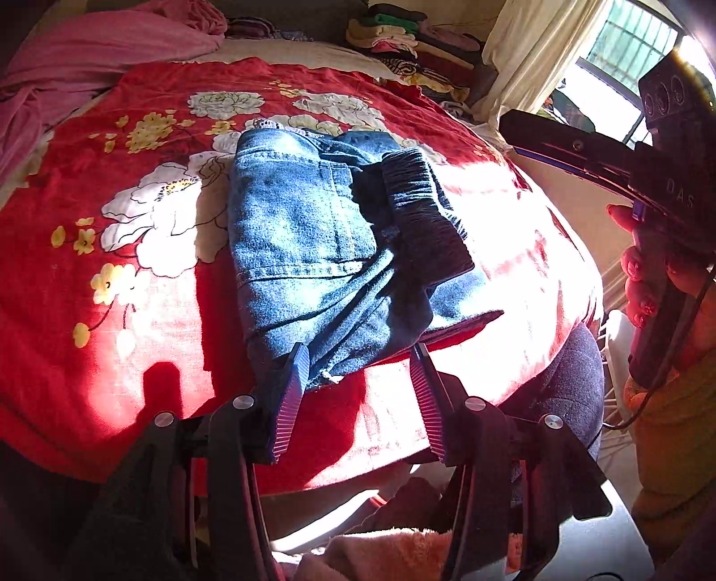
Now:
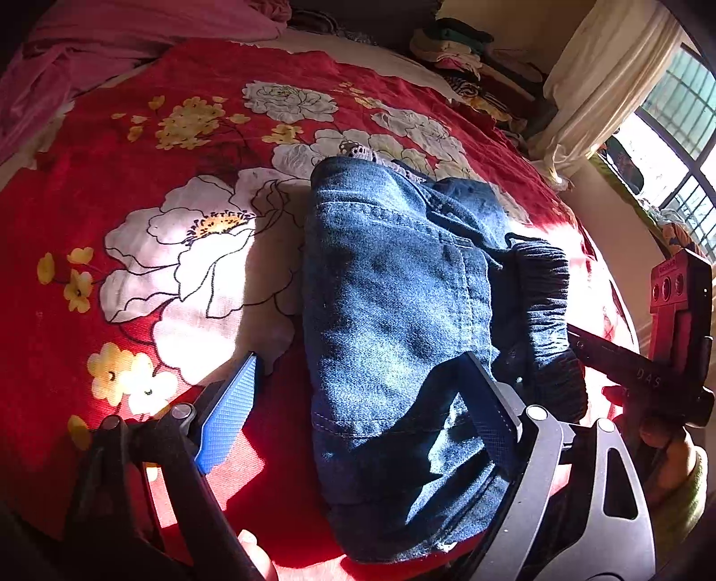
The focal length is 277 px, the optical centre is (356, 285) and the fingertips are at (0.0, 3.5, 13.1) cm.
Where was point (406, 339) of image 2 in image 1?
[287, 216]
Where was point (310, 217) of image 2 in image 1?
[232, 169]
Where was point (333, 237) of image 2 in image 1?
[242, 173]
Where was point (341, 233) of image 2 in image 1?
[246, 170]
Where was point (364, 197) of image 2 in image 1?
[264, 148]
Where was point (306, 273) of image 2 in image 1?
[229, 200]
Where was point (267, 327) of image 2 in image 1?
[211, 236]
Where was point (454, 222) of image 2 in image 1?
[338, 155]
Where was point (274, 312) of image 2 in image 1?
[215, 227]
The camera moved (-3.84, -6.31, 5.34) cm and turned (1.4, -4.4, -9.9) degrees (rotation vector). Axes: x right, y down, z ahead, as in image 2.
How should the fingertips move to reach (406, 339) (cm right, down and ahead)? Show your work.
In image 1: (287, 216)
Lens distortion: small
With the camera's turn undone = (287, 216) rotated by (-1.4, 4.4, 9.9) degrees = (321, 215)
Shift in y = 215 - 339 = -124 px
Pixels from centre = 215 - 285 = -70 px
Depth = (focal length · move down - pixels from centre · move ahead) / shift = (277 · (-6.31) - (-70) · 5.34) / (-124) = (-1747.87 - (-373.8)) / (-124) = -1374.07 / (-124) = 11.1 cm
Right of the camera = (x - centre x) · depth / focal length = (406 - 356) · 11.1 / 277 = 2.0 cm
Down from the camera = (y - centre y) · depth / focal length = (339 - 285) · 11.1 / 277 = 2.2 cm
From the fingertips = (right, down, depth) - fingertips = (2.0, 2.2, 11.1) - (0.0, 3.5, 13.1) = (2.0, -1.3, -2.0) cm
Would the fingertips close on that exact spot? maybe
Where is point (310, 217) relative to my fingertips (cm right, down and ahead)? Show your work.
In image 1: (232, 169)
Lens distortion: too large to triangulate
Depth by eye ≈ 12.5 cm
Right of the camera ≈ -2.2 cm
Down from the camera ≈ -3.2 cm
From the fingertips = (right, down, depth) - fingertips = (-2.2, -3.2, 12.5) - (0.0, 3.5, 13.1) = (-2.2, -6.7, -0.6) cm
Would the fingertips close on that exact spot? no
